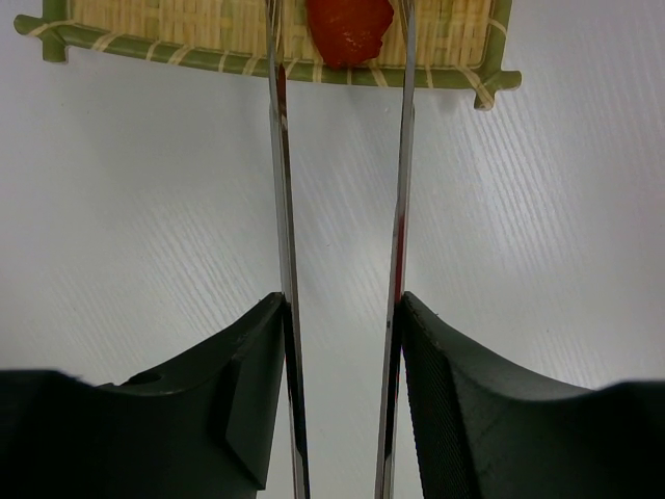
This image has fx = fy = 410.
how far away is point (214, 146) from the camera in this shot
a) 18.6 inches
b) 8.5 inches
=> b) 8.5 inches
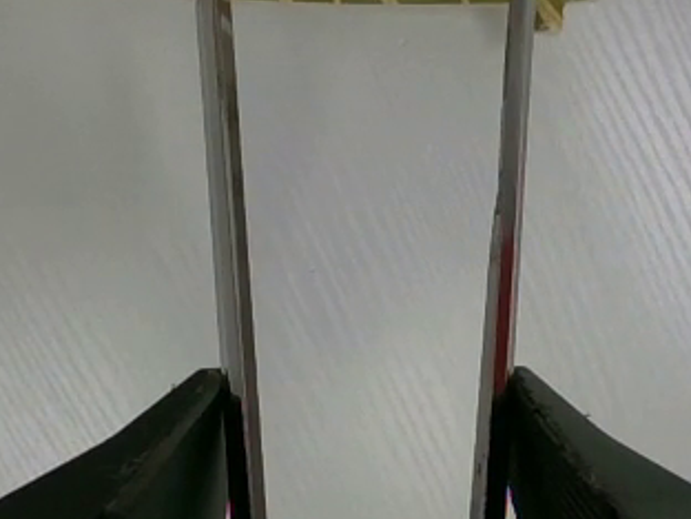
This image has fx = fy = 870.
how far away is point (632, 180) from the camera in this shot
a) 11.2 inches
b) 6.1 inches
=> a) 11.2 inches
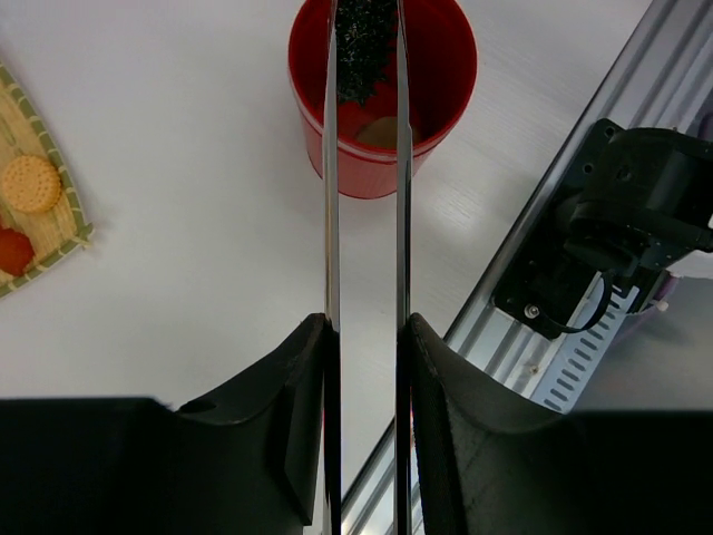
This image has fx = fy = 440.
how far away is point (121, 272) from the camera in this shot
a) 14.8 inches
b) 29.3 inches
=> a) 14.8 inches
